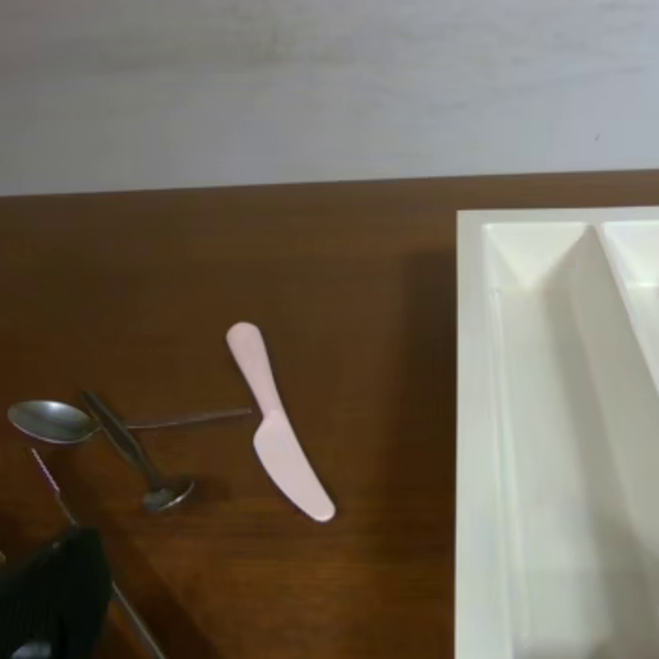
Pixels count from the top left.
Q1. What's the approach-axis offset to the white plastic utensil near (278, 451) from the fingertips?
A1. 7.6 in

Q2. how far do I still have to push forward to be even with the handle near (245, 340)
A2. 11.4 in

Q3. Measure the sideways offset of the white plastic utensil near (278, 451) from the jaws.
A3. Left 2.5 in

Q4. Relative to the TCP, is the handle near (245, 340) off to the right? (Y/N)
A4. N

